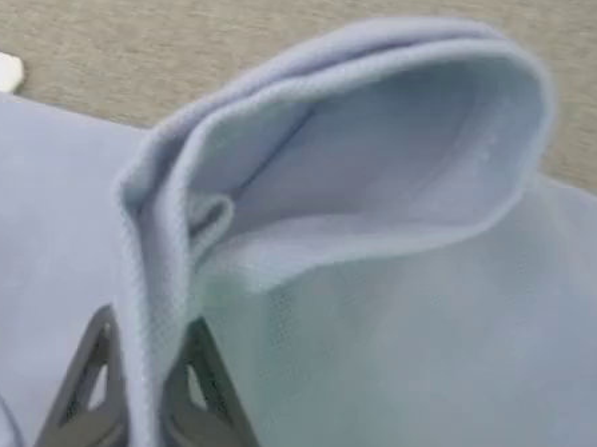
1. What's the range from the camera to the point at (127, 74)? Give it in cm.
That's 23.0 cm.
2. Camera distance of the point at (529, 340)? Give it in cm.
19.2 cm from the camera.
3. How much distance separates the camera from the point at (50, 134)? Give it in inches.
Estimated at 8.2 in.
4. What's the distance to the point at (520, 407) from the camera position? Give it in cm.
The camera is 18.8 cm from the point at (520, 407).
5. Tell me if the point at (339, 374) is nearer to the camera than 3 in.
no
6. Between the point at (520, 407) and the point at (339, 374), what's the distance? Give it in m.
Close to 0.049 m.
